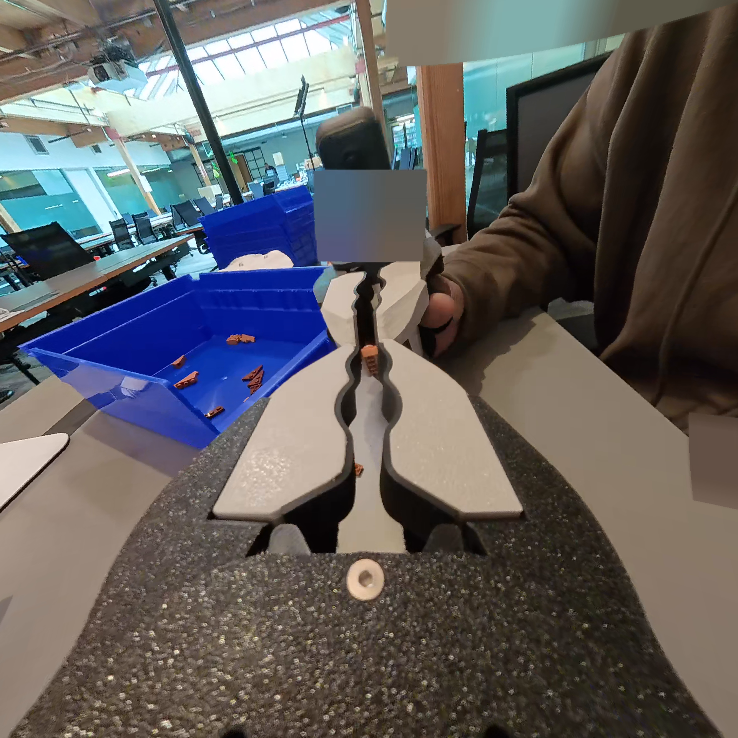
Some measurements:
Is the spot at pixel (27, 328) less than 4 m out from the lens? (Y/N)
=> Y
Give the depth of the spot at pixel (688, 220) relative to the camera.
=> The estimated depth of the spot at pixel (688, 220) from the camera is 0.221 m.
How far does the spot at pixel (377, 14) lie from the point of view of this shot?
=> The depth of the spot at pixel (377, 14) is 4.667 m.
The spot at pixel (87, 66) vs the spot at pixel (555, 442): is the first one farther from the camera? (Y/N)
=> Y
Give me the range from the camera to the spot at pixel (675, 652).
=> The distance from the camera to the spot at pixel (675, 652) is 0.130 m.
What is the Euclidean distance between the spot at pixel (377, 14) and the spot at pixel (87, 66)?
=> The actual distance between the spot at pixel (377, 14) and the spot at pixel (87, 66) is close to 4.143 m.
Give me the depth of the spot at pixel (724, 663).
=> The spot at pixel (724, 663) has a depth from the camera of 0.125 m.
